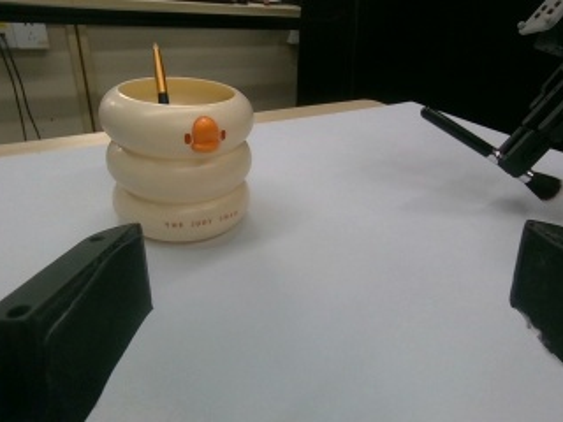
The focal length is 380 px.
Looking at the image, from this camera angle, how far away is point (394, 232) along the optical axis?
1.027 feet

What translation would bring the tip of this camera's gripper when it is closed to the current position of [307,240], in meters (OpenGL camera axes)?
(0.007, -0.015, -0.182)

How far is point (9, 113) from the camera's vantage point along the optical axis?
1235mm

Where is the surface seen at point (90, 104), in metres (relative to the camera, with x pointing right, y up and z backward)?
(-0.686, 0.383, -1.386)

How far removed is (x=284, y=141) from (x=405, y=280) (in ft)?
0.873

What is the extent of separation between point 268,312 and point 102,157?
26.5 centimetres

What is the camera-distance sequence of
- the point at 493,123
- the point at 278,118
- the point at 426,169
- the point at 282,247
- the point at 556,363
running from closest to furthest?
the point at 556,363, the point at 282,247, the point at 426,169, the point at 278,118, the point at 493,123

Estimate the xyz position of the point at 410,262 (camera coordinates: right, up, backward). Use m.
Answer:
(0.096, -0.038, -0.280)

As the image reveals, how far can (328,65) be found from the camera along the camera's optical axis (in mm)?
1471

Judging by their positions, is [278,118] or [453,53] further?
[453,53]

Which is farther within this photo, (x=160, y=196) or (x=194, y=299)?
(x=160, y=196)

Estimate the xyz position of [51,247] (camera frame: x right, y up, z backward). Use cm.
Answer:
(-15.7, -2.5, -26.4)

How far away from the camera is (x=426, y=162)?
0.454 metres

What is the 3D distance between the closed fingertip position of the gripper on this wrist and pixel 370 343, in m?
0.125

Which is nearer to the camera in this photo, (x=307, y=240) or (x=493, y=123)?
(x=307, y=240)

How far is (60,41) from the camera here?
124.4cm

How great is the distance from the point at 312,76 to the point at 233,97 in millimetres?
1277

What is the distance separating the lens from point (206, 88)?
298mm

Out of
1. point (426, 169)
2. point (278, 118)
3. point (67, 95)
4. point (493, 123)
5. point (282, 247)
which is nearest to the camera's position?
point (282, 247)

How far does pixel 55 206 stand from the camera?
30.6 cm

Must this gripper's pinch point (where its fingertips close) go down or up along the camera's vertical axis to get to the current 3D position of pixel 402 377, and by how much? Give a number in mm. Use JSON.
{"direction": "down", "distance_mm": 79}

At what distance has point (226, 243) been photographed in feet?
0.926

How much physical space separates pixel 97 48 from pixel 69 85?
161 mm

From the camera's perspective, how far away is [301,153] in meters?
0.444

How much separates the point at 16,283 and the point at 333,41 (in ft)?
4.675

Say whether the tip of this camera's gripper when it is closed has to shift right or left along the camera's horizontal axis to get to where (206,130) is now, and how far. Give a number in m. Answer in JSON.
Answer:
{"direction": "left", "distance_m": 0.058}

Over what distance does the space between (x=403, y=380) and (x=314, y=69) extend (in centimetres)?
140.6
